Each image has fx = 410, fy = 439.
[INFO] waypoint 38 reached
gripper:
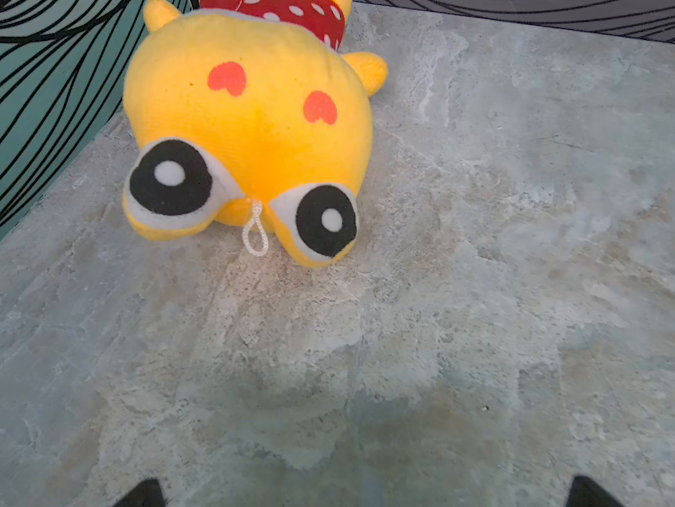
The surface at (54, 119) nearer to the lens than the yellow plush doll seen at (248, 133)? No
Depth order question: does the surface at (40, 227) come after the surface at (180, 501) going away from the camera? Yes
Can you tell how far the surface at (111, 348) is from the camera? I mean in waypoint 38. 19.5 cm
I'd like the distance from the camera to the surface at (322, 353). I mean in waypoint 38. 18.5 cm
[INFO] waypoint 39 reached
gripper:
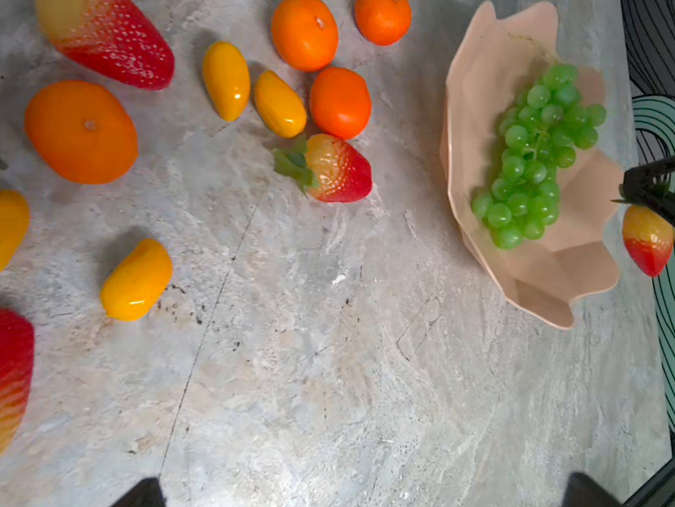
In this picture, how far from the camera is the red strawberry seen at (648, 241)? 28.4 cm
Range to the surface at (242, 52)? 26.4 cm
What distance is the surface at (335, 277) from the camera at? 28.6 cm
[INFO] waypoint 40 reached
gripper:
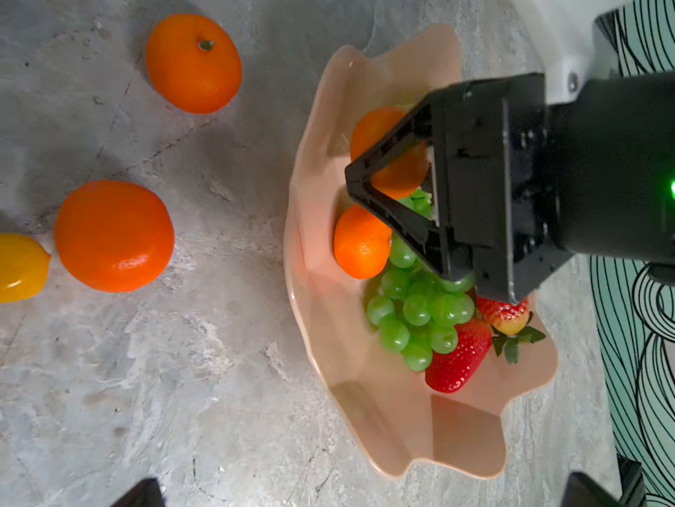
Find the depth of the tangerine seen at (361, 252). 23.7 cm
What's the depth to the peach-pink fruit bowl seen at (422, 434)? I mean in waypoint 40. 24.0 cm
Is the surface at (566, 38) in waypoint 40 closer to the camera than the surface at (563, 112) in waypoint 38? Yes
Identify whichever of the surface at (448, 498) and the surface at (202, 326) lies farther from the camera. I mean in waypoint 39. The surface at (448, 498)
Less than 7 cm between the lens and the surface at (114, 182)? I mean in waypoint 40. No
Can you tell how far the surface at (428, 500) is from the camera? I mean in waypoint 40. 29.9 cm
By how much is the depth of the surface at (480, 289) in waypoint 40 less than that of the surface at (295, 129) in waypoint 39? 12.7 cm
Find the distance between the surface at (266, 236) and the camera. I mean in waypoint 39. 26.3 cm
